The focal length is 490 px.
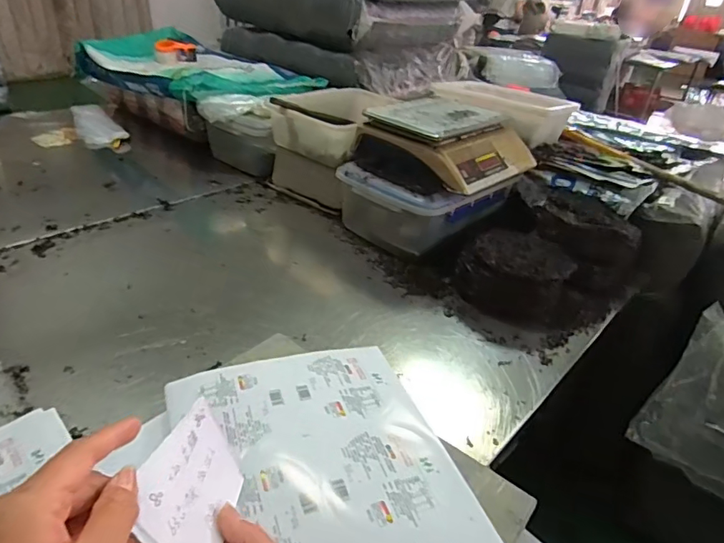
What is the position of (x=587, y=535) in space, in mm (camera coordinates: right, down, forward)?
(627, 733, 1369)

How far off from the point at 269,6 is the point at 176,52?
43.2cm

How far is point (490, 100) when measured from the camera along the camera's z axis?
1.386 meters

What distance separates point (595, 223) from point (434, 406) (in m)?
0.601

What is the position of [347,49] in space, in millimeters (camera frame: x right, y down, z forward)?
(-53, -845, 1876)

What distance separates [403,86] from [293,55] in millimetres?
468

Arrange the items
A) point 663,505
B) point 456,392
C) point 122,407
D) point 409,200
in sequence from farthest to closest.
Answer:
point 663,505 > point 409,200 > point 456,392 > point 122,407

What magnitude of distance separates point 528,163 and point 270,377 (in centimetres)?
87.8

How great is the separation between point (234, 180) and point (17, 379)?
952 mm

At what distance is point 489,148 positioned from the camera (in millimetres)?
1178

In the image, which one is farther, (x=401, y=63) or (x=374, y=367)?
(x=401, y=63)

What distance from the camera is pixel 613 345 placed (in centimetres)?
139.4

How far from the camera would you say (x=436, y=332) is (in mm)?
949

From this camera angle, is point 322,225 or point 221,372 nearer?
point 221,372

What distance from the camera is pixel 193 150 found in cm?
171.4

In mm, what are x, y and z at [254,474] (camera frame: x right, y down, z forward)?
(-130, 246, 599)

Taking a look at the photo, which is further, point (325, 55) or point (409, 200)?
point (325, 55)

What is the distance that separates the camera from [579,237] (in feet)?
3.561

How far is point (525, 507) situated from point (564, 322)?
0.505 metres

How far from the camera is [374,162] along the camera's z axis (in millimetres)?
1229

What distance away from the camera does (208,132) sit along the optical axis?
1.640 metres

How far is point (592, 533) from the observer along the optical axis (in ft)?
4.472

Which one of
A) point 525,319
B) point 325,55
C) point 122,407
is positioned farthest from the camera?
point 325,55
